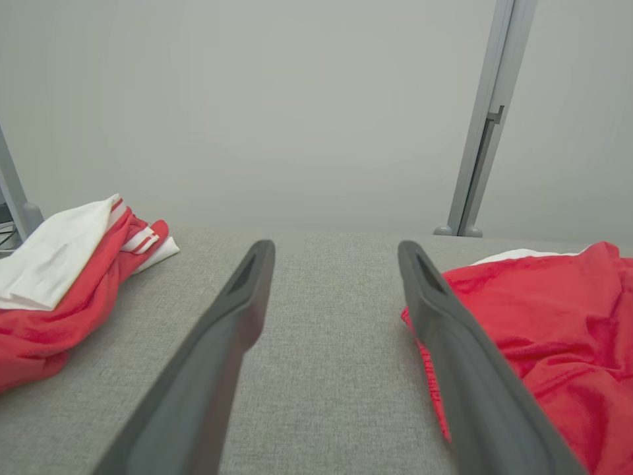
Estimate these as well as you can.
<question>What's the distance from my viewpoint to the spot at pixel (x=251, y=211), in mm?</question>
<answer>742mm</answer>
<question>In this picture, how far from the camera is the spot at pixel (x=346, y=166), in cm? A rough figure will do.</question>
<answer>67cm</answer>
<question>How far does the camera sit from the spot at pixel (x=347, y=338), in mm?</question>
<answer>253mm</answer>
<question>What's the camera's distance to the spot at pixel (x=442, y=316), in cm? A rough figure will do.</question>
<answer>7cm</answer>
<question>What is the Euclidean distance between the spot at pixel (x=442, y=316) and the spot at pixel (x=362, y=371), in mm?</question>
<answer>170mm</answer>
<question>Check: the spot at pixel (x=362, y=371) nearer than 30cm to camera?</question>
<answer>Yes</answer>
